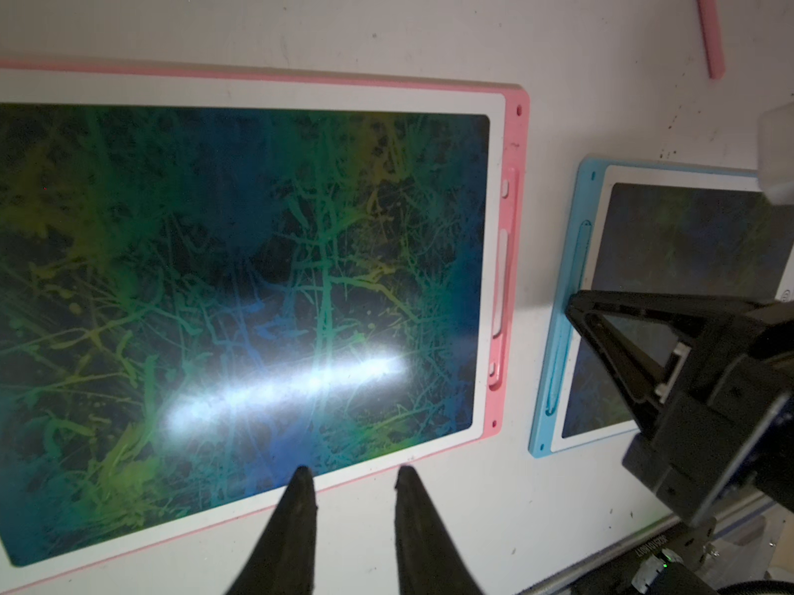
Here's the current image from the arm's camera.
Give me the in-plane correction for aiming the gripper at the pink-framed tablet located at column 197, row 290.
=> Left by 6.6 cm; up by 2.7 cm.
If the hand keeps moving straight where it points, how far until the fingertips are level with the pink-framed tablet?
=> 6.3 cm.
